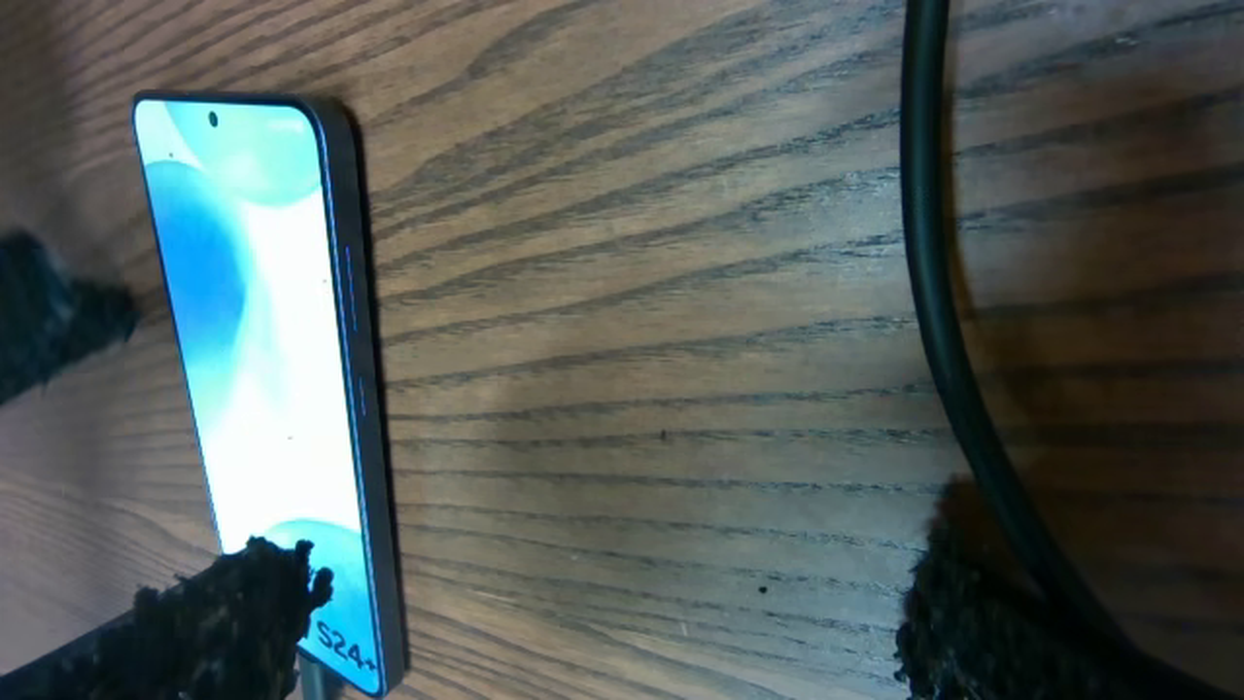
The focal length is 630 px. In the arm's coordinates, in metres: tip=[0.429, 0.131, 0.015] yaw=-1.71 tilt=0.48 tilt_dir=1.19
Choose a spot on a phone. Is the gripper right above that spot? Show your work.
Phone: at (282, 370)
Spot straight below the gripper: (679, 497)
Offset right in the picture ≈ -0.101 m
Offset up in the picture ≈ 0.009 m
Picture right, in the arm's axes = (cos(yaw), sin(yaw)) = (cos(-1.71), sin(-1.71)) = (-0.139, -0.990)
Picture up, in the arm's axes = (-sin(yaw), cos(yaw)) = (0.990, -0.139)
Move = offset right · picture right + offset up · picture up = -0.101 · (-0.139, -0.990) + 0.009 · (0.990, -0.139) = (0.023, 0.099) m
Target = tip + move = (0.429, 0.131) + (0.023, 0.099) = (0.452, 0.230) m
Distance to move = √(0.023² + 0.099²) = 0.102 m
Lined up (within 0.02 m)? 0.102 ≥ 0.02, so no
